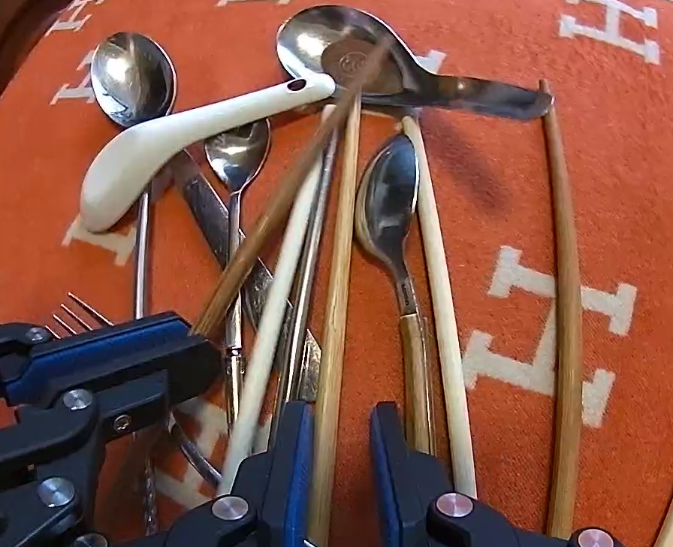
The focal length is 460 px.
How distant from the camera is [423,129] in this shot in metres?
0.16

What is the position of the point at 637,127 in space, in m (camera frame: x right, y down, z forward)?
(0.110, -0.056, 0.138)

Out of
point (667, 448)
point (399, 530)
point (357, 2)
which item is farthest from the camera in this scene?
point (357, 2)

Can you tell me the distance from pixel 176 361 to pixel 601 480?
0.408 ft

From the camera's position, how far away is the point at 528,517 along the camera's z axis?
106mm

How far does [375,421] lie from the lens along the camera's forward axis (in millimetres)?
109

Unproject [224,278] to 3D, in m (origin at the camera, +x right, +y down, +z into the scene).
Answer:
(-0.036, 0.001, 0.146)

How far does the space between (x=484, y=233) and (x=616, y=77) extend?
0.09m

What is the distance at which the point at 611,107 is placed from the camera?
14.3cm

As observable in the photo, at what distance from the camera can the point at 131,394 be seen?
0.347 feet

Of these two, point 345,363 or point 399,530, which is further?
point 345,363

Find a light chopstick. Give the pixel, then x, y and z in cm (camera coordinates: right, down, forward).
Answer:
(334,318), at (-0.1, 1.3, 13.6)

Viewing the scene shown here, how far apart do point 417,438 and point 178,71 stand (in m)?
0.20

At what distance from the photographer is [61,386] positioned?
0.10 m

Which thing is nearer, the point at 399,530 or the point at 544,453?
the point at 399,530

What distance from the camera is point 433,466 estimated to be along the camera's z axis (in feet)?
0.30

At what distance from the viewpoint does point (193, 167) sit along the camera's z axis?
172 millimetres

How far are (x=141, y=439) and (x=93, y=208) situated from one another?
0.312 feet
